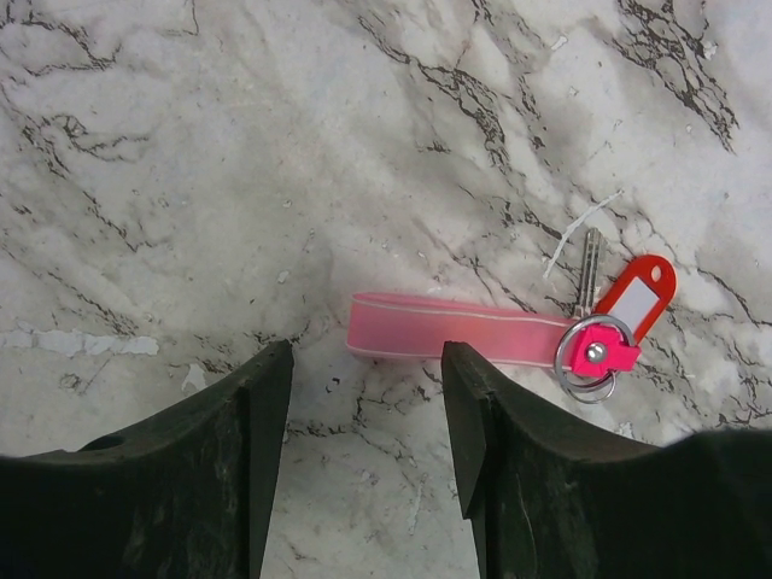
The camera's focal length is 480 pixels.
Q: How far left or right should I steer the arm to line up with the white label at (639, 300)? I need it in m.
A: Right 0.101 metres.
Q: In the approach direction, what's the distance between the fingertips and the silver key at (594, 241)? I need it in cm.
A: 4.2 centimetres.
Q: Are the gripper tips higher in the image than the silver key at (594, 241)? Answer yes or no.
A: No.
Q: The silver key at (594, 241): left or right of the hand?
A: Right.
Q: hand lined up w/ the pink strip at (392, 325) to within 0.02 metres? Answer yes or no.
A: Yes.
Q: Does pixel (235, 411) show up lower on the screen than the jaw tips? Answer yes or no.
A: Yes.
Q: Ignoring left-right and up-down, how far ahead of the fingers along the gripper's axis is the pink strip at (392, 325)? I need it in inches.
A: 0.5 inches.
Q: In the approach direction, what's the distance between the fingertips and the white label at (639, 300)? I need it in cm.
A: 2.7 centimetres.
